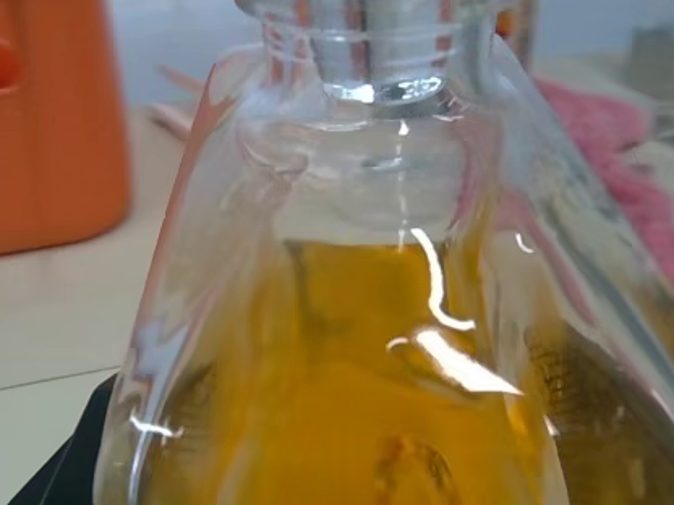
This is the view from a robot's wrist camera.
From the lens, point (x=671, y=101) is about 20.2in away.
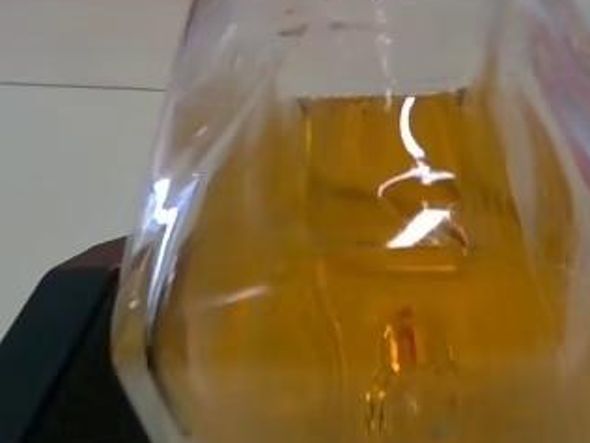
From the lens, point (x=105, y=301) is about 2.9in away.
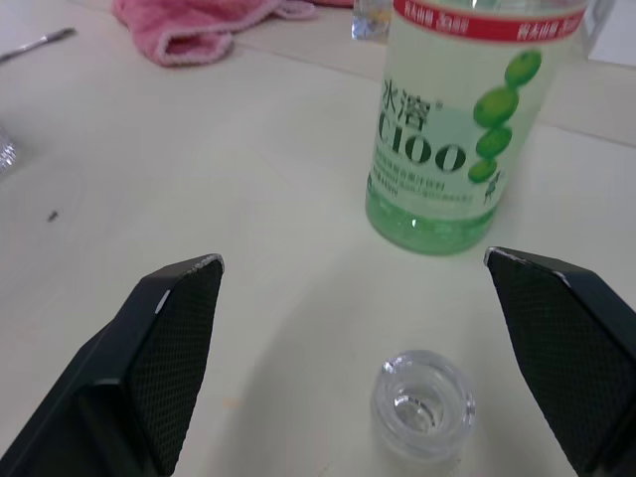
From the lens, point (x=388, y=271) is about 6.9in away.
